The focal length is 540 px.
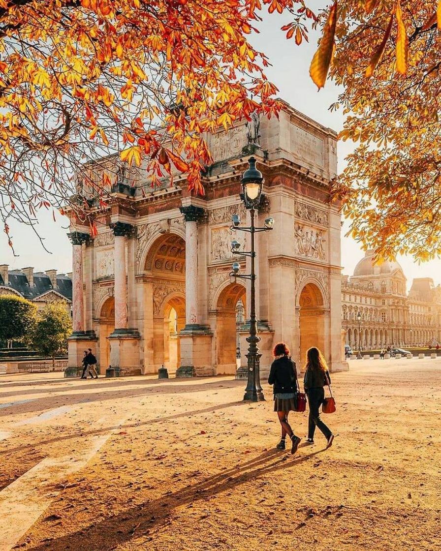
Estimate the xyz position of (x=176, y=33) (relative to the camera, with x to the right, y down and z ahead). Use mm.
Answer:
(-518, -2881, 6402)

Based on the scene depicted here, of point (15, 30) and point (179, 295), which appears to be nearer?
point (15, 30)

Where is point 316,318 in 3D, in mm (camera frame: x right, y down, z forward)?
(5083, 2275, 28453)

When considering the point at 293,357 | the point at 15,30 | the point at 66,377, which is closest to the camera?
the point at 15,30

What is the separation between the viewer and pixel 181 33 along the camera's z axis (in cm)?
650

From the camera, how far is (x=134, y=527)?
5508mm

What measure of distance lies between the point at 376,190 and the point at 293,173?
16448mm

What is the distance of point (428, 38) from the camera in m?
10.3

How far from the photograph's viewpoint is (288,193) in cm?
2569

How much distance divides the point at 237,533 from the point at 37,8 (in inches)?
242

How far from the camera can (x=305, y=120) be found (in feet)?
90.6

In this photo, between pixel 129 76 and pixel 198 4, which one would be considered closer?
pixel 198 4

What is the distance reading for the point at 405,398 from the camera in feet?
51.7

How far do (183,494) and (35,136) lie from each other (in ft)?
18.0

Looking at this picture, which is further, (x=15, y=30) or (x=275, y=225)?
(x=275, y=225)

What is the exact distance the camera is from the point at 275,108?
747 centimetres

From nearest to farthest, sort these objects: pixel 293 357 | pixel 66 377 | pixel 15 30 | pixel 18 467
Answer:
pixel 15 30 → pixel 18 467 → pixel 293 357 → pixel 66 377

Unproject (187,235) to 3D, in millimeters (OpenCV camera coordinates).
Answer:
(-1654, -2027, 27219)

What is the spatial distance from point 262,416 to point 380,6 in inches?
346

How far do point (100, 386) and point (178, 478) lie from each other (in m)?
16.4

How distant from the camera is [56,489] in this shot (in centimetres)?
691

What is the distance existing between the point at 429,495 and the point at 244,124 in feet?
75.6

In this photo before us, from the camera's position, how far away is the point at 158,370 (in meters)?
28.1
